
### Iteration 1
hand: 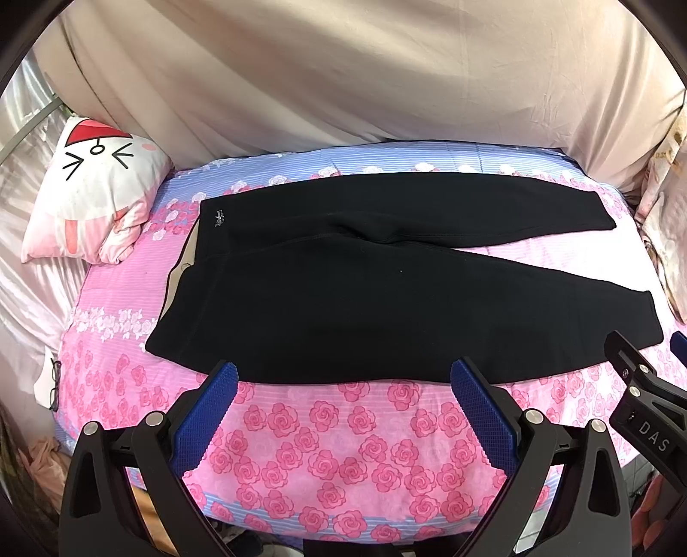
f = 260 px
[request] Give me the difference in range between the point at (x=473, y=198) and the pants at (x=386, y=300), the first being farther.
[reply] Close to 3.0 in.
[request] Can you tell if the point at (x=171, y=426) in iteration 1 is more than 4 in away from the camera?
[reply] no
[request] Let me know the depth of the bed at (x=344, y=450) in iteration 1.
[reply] 9.8 in.

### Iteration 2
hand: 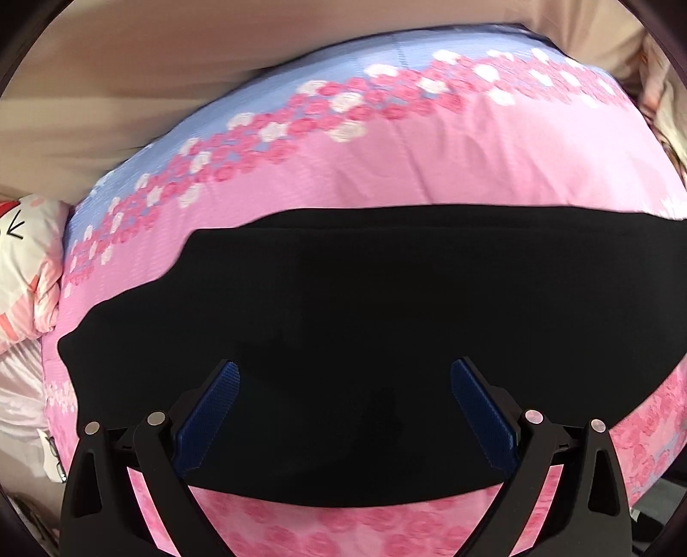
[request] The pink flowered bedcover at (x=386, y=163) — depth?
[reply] Estimated at 8.3 in.
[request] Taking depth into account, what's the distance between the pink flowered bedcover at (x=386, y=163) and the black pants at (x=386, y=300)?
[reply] Best guess: 4.9 in.

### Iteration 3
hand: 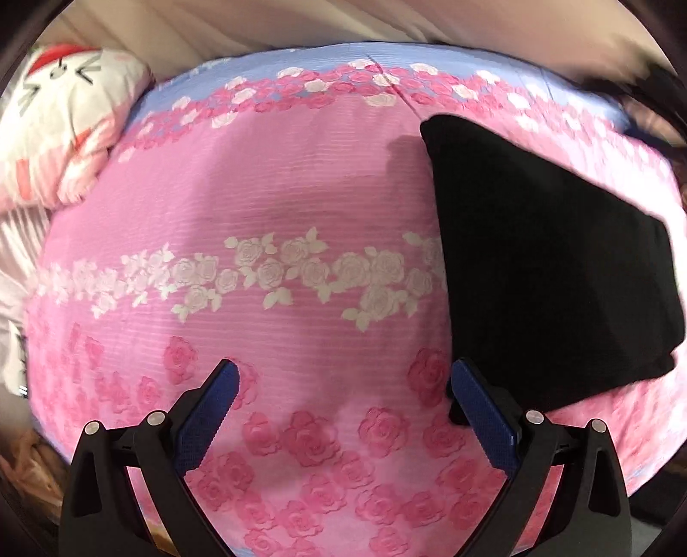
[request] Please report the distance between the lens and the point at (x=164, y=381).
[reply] Close to 6.7 in.
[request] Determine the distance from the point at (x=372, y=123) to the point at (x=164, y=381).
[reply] 11.9 in
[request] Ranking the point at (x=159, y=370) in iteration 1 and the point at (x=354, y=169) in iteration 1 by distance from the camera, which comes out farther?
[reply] The point at (x=354, y=169) in iteration 1 is further away.
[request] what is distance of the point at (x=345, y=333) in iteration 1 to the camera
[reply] I'd say 12.2 in.
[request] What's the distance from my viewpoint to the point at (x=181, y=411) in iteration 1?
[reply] Somewhere near 2.8 in.
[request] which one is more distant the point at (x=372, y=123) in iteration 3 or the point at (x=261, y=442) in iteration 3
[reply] It's the point at (x=372, y=123) in iteration 3.
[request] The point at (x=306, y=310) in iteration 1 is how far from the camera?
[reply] Around 12.9 in.
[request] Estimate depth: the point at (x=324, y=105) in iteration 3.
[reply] Depth: 9.7 in.
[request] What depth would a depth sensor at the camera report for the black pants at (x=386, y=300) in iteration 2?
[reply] Approximately 6.6 in.
